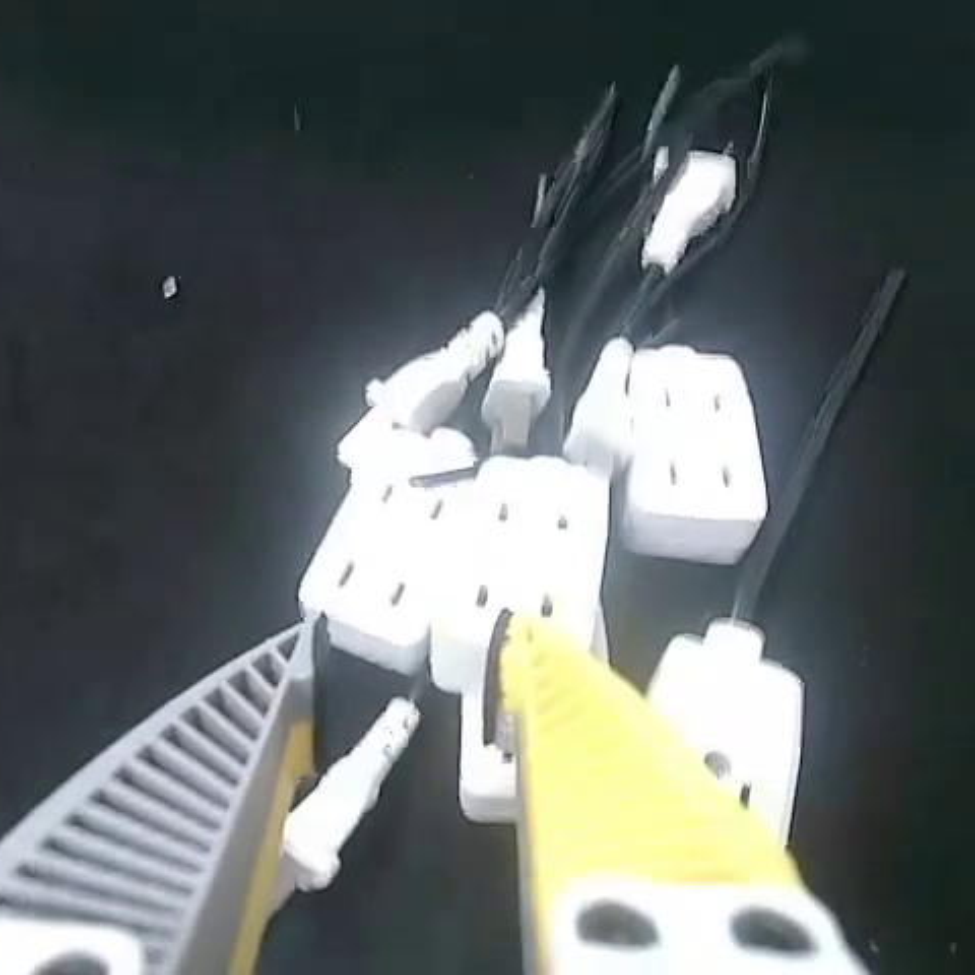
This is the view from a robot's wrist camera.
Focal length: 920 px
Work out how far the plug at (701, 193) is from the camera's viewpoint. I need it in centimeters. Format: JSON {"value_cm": 28.1}
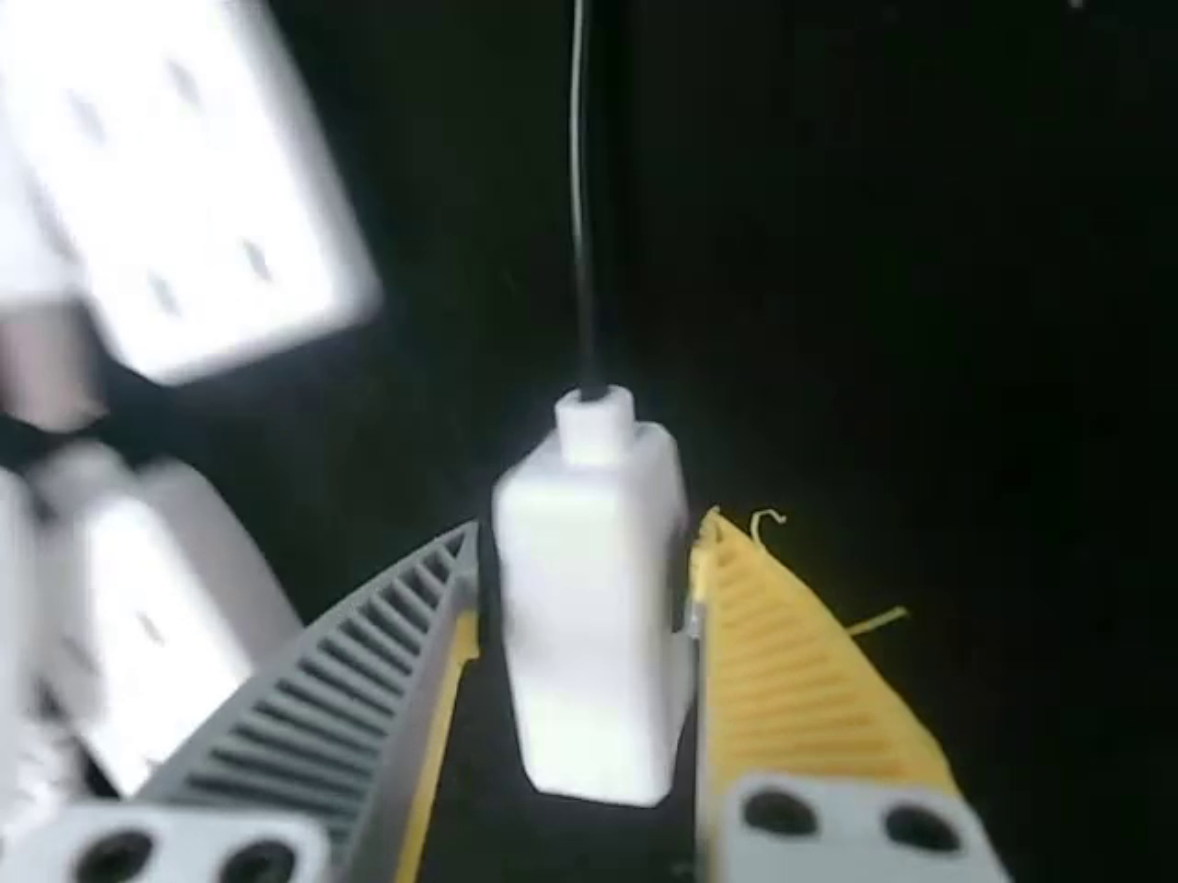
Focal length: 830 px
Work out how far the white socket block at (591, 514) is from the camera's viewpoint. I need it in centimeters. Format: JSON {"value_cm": 11.6}
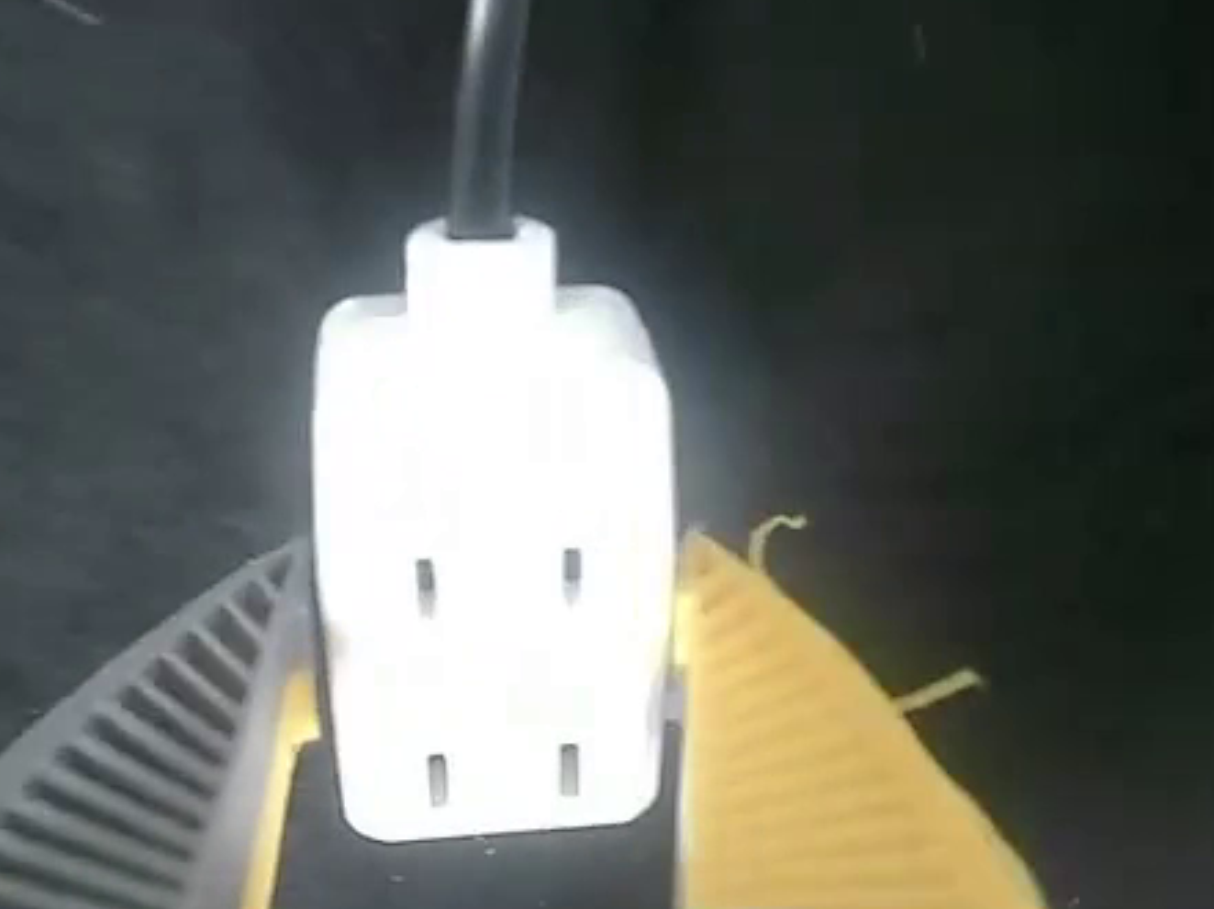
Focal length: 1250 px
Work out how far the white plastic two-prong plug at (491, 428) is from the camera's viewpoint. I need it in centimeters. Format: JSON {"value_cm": 11.4}
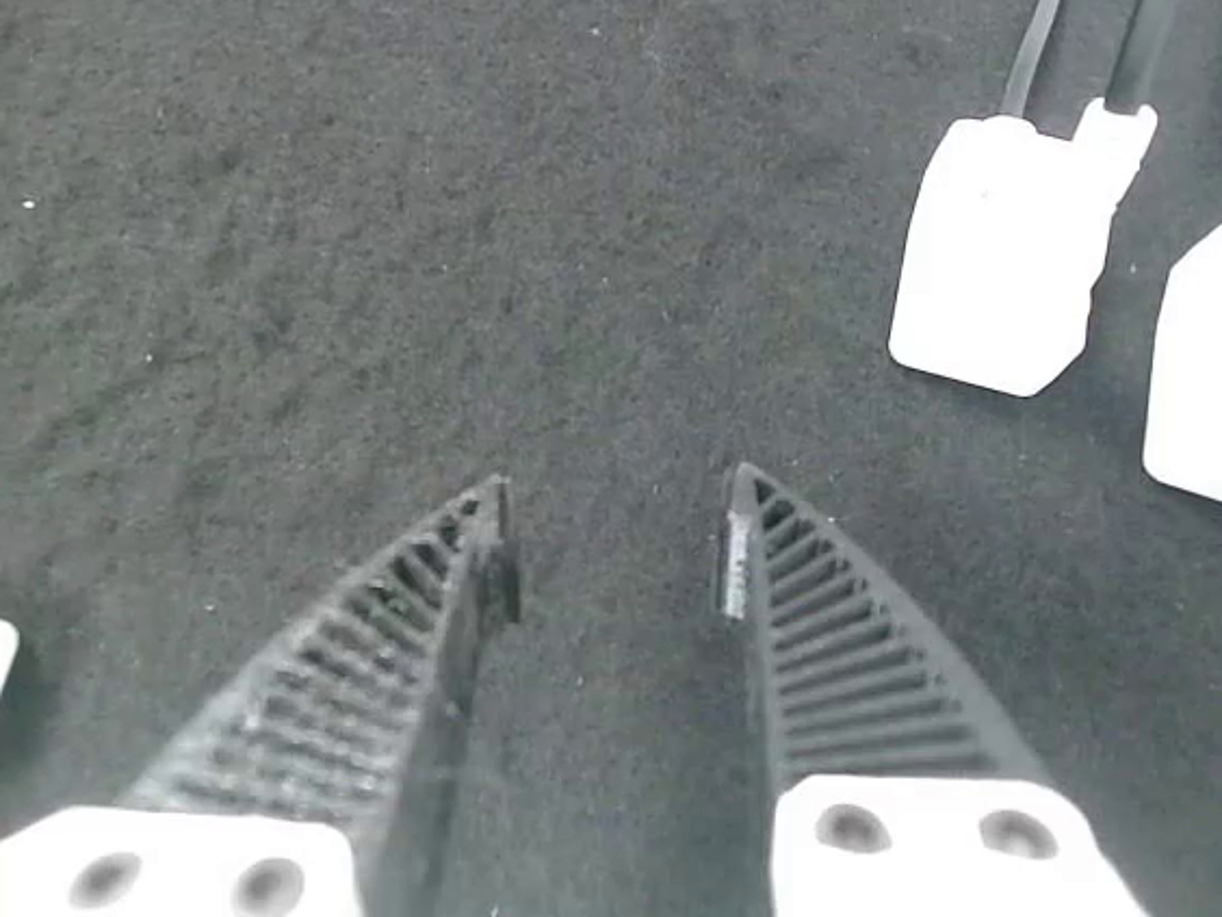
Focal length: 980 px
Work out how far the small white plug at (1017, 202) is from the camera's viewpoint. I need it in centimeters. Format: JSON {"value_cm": 17.3}
